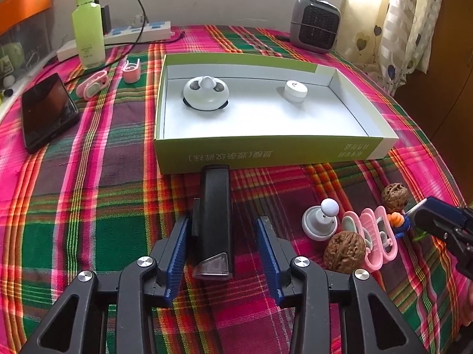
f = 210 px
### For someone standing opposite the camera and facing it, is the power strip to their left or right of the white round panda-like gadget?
Right.

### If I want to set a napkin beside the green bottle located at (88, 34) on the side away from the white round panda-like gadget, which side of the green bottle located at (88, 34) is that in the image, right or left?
Left.

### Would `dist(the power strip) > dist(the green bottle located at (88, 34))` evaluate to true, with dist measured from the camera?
Yes.

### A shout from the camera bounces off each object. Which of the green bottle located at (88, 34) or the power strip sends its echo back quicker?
The green bottle.

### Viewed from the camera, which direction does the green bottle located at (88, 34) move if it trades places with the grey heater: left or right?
Right.

